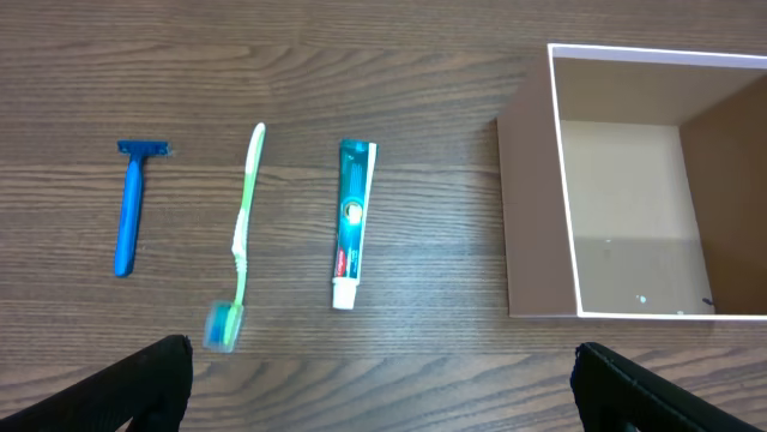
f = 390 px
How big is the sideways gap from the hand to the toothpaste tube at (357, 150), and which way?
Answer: 0.9 in to the left
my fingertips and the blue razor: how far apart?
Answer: 12.5 in
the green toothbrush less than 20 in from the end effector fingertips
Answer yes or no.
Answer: yes
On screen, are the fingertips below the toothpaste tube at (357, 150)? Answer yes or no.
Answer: yes
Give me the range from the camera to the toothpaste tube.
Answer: 13.4 in
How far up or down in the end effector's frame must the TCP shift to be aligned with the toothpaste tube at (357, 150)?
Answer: 1.0 in down
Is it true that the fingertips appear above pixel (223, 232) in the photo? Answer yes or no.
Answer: no
